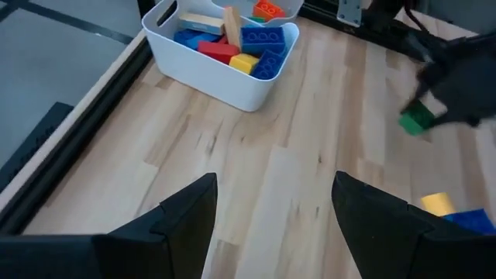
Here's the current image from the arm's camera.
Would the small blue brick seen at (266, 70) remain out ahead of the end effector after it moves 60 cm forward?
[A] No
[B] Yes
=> A
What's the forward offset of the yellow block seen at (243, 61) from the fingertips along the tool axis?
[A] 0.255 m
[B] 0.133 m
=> A
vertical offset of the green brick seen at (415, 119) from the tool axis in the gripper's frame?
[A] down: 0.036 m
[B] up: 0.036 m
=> A
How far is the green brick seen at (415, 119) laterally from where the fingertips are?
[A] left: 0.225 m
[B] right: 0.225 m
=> B
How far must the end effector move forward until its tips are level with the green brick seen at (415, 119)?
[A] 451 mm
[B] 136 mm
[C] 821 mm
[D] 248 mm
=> D
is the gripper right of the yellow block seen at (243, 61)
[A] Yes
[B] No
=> A
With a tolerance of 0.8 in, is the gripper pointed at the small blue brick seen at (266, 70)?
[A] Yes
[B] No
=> B
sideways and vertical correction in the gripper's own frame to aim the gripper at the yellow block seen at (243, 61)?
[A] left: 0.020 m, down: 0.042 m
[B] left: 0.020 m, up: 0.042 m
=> B
